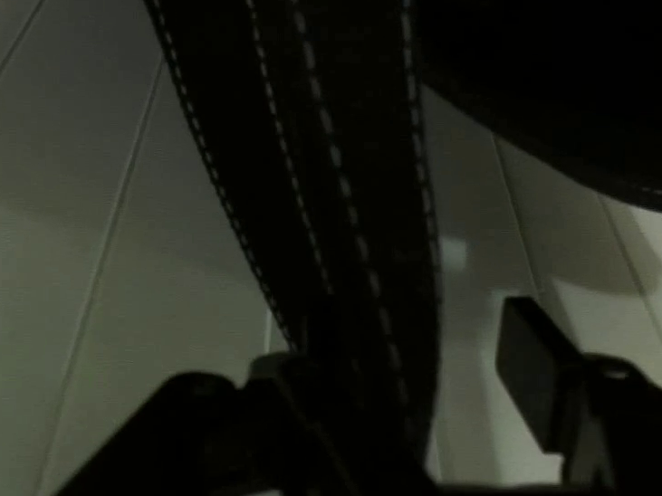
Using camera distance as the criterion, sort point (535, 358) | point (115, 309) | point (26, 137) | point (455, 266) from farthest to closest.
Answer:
1. point (455, 266)
2. point (26, 137)
3. point (115, 309)
4. point (535, 358)

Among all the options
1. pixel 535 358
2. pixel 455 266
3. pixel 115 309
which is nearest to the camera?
pixel 535 358

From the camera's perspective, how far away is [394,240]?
0.447ft

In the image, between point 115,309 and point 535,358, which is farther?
point 115,309

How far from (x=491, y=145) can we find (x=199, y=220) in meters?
0.256

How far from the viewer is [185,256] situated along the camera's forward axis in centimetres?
31.8

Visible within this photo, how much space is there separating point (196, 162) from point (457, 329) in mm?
169

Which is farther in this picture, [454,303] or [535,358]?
[454,303]

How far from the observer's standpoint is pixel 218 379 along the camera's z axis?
4.63 inches

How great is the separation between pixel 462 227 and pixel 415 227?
0.294m

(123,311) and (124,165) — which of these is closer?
(123,311)

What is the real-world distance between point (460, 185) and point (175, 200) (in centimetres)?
20.1

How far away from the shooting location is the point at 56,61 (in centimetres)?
37.6

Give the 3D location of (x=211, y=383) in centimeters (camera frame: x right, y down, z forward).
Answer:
(-2.1, 2.4, 11.6)

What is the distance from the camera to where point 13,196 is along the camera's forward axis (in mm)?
301

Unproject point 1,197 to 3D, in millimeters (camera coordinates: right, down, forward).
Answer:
(-151, -23, 298)

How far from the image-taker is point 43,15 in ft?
1.309

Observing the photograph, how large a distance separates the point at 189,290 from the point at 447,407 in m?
0.135

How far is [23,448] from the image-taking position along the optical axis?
0.757 ft

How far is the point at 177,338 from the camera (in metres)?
0.286

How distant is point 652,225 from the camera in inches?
20.05

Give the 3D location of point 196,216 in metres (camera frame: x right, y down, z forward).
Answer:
(-0.069, -0.016, 0.337)

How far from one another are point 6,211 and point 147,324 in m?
0.084
